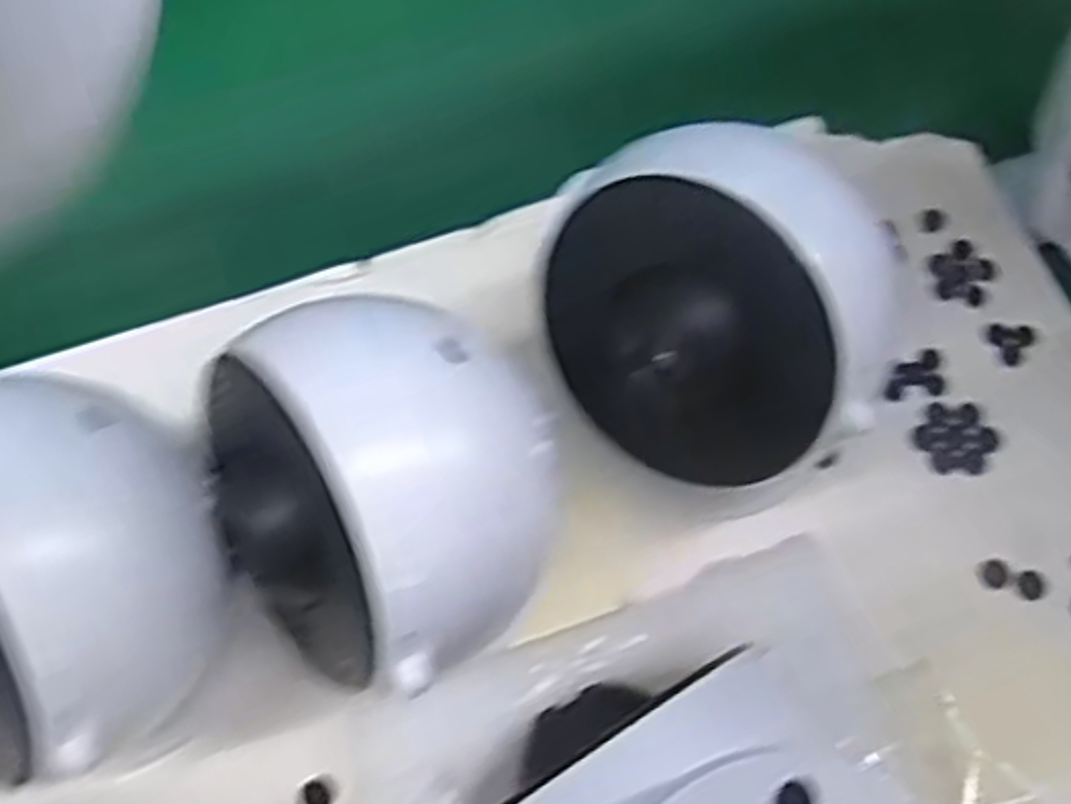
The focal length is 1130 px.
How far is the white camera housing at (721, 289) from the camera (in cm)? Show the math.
Edge pixels: (721, 123), (721, 496)
Physical span ~ 11.3 cm
Apparent span = 496 - 123 = 373 px
Distance from the camera = focal length * physical span / apparent span = 1130 * 11.3 / 373 = 34.2 cm
